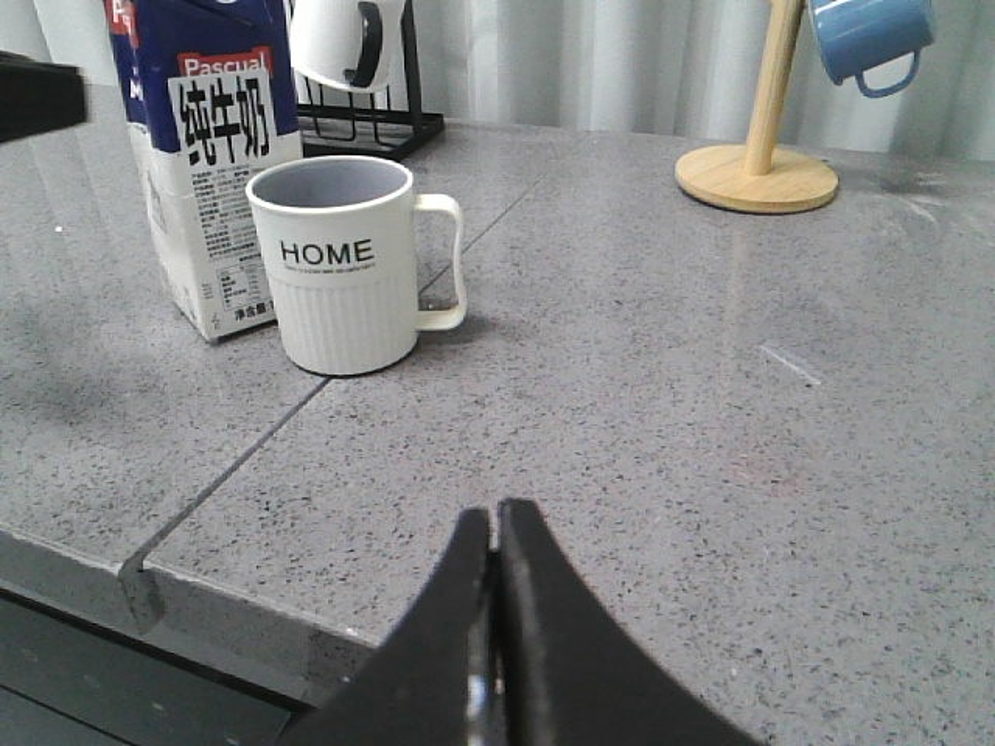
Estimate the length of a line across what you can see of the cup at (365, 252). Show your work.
Actual size ≈ 11.7 cm
Opposite edges: (342, 156), (392, 364)
Size in pixels = sqrt((392 - 342)^2 + (364 - 156)^2) = 214 px
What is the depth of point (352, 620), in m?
0.277
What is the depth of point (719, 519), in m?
0.315
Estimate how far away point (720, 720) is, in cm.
6.3
